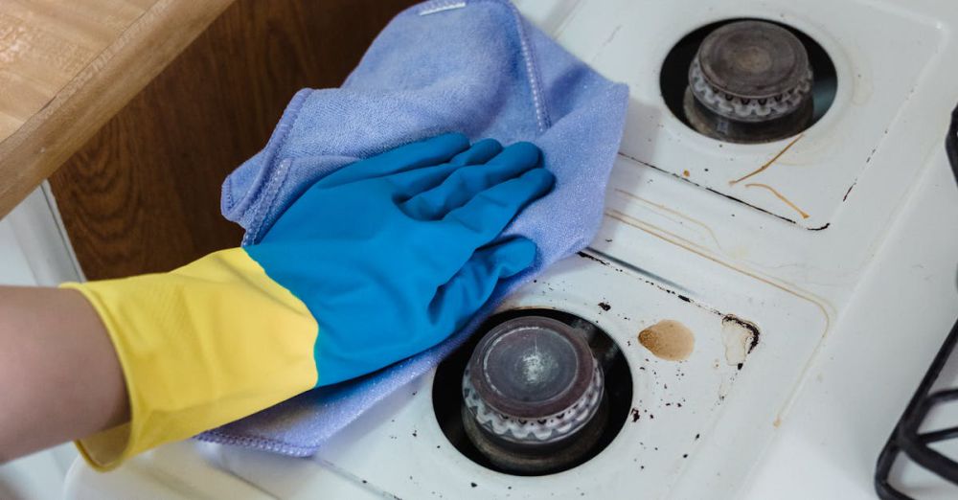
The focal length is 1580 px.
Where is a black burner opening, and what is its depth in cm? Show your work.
Pixel: (455, 390)
Edges: (432, 399), (631, 380)
Size in the image = √((631 - 432)² + (399 - 380)²) = 200 px
Real size ≈ 10.5 cm
Distance = focal length · real size / size in the image = 1580 · 10.5 / 200 = 83.0 cm
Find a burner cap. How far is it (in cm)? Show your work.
Pixel: (749, 83)
Edges: (683, 102), (810, 68)
Size in the image = √((810 - 683)² + (102 - 68)²) = 131 px
Real size ≈ 7.5 cm
Distance = focal length · real size / size in the image = 1580 · 7.5 / 131 = 90.5 cm
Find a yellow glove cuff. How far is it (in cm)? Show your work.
Pixel: (199, 350)
Edges: (77, 442), (299, 300)
Size in the image = √((299 - 77)² + (442 - 300)²) = 264 px
Real size ≈ 12.7 cm
Distance = focal length · real size / size in the image = 1580 · 12.7 / 264 = 76.0 cm
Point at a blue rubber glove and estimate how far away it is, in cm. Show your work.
Pixel: (316, 291)
Edges: (79, 444), (546, 172)
Size in the image = √((546 - 79)² + (444 - 172)²) = 540 px
Real size ≈ 27.5 cm
Distance = focal length · real size / size in the image = 1580 · 27.5 / 540 = 80.5 cm
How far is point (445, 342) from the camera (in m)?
0.833
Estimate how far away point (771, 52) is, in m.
0.903
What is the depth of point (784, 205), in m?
0.864
